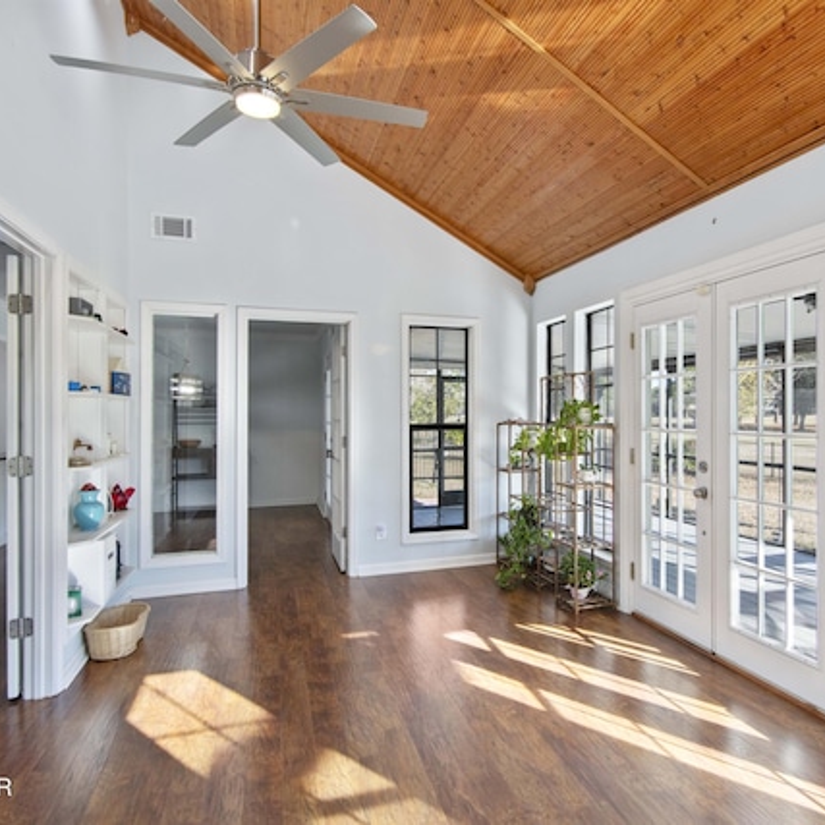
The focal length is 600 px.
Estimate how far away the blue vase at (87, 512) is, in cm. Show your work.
Opposite edges: (89, 490), (89, 531)
Actual size ≈ 24.7 cm
Apparent size = 531 - 490 = 41 px
Depth = focal length * actual size / apparent size = 600 * 24.7 / 41 = 361.5 cm
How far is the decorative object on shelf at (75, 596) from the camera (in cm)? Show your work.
Opposite edges: (72, 573), (73, 619)
Actual size ≈ 26.8 cm
Apparent size = sqrt((73 - 72)^2 + (619 - 573)^2) = 46 px
Depth = focal length * actual size / apparent size = 600 * 26.8 / 46 = 349.6 cm
